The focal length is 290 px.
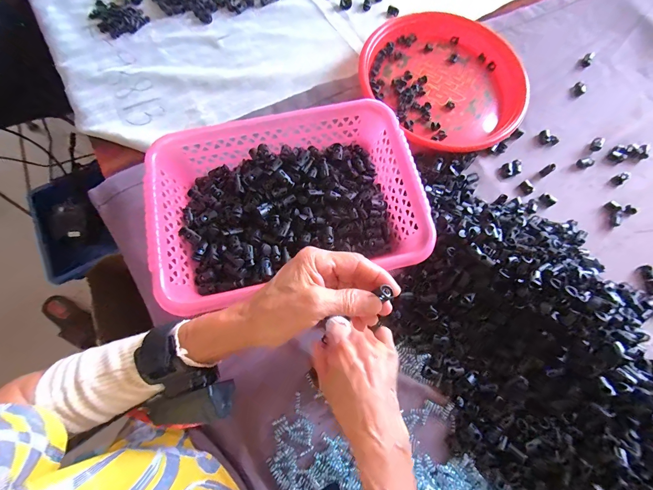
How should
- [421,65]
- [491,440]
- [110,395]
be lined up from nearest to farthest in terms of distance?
[110,395], [491,440], [421,65]

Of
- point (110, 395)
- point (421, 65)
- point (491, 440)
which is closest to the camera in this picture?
point (110, 395)

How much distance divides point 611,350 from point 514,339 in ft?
0.293

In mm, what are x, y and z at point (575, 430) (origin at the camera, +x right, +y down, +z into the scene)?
(260, 193, 307)

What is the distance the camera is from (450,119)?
44.9cm

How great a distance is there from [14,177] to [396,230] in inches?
42.36

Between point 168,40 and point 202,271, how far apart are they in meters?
0.417

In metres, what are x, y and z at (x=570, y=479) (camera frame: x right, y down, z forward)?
(0.243, 0.234, 0.293)

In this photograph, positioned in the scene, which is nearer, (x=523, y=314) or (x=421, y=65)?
(x=523, y=314)

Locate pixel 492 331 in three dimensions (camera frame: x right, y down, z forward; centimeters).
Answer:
(19.4, 10.1, 34.3)

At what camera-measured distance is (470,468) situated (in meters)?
0.321

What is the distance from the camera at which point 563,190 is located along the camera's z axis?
43.1 cm

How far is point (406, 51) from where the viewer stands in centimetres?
48.7

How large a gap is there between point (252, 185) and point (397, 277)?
0.723 ft

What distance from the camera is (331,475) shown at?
320 millimetres

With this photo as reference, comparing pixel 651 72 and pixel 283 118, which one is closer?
pixel 283 118

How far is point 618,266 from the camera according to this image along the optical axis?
1.306ft

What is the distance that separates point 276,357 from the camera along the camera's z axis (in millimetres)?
352

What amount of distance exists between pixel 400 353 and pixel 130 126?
1.667 ft

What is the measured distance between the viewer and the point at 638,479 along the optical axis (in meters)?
0.283

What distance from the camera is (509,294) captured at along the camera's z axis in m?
0.334

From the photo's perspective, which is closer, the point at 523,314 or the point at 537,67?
the point at 523,314

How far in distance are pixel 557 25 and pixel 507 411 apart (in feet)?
2.102
